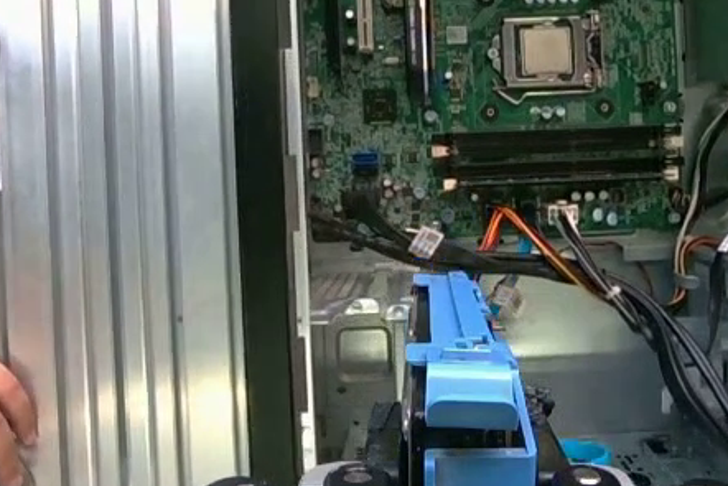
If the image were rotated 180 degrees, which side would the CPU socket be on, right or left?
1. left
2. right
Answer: 1
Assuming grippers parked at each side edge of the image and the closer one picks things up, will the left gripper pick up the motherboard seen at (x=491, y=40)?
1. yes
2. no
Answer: 2
